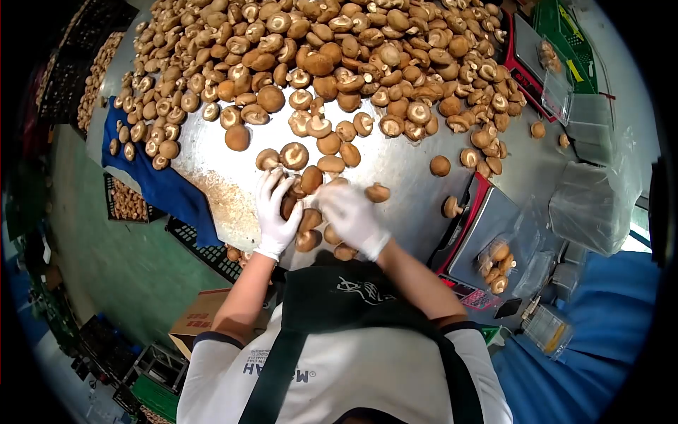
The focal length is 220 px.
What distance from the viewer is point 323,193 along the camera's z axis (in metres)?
0.368

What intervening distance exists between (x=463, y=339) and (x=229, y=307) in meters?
0.405

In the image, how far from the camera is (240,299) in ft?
1.144

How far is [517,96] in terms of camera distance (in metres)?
0.368

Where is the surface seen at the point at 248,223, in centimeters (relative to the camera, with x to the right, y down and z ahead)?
(-19.9, 2.6, 46.7)

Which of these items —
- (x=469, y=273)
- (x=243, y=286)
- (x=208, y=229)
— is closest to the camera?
(x=243, y=286)

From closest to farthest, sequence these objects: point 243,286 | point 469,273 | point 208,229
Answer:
point 243,286 < point 469,273 < point 208,229

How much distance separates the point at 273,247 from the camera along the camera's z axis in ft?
1.277

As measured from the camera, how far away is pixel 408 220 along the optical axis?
1.603ft

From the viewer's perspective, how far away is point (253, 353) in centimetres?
19.6

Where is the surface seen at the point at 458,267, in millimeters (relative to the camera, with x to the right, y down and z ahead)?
(266, 119, 409)

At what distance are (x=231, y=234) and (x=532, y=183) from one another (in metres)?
0.860

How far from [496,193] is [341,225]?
0.344 m

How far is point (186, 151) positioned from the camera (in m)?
0.411

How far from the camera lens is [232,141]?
1.264ft

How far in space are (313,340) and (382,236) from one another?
0.693ft

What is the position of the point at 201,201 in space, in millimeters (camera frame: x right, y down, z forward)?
(-317, -27, 443)

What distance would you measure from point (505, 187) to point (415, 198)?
293 millimetres

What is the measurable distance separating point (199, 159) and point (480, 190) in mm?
645

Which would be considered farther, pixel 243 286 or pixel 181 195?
pixel 181 195

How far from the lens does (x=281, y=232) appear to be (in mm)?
380
